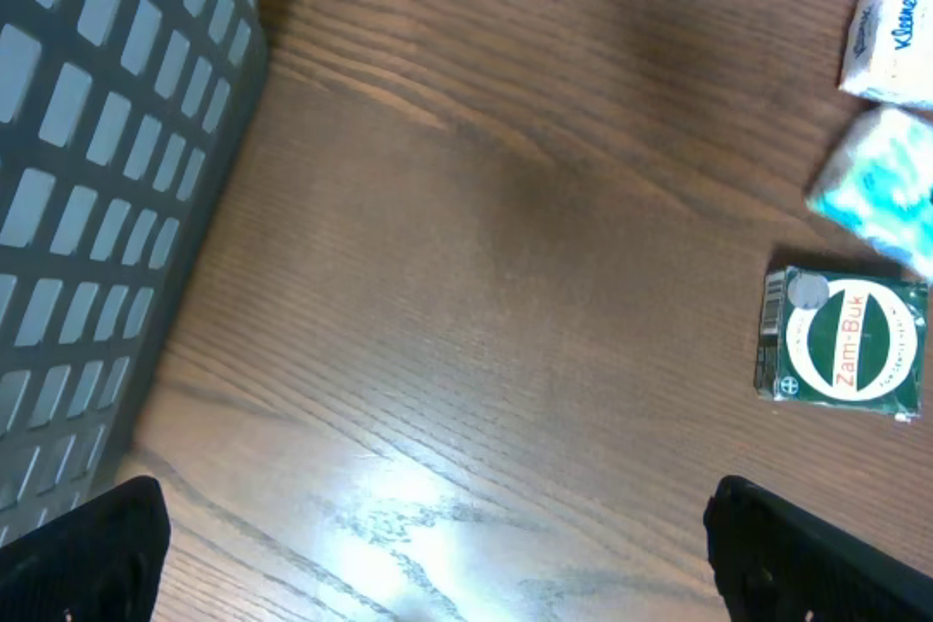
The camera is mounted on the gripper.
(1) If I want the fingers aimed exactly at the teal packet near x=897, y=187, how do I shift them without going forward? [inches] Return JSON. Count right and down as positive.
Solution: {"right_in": 8.5, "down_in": -0.5}
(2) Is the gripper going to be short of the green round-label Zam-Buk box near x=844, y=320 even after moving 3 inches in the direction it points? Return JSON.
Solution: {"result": true}
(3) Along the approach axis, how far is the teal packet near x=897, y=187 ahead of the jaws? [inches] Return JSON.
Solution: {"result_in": 7.2}
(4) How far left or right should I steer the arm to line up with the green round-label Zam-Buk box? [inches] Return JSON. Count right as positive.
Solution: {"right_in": 7.5}
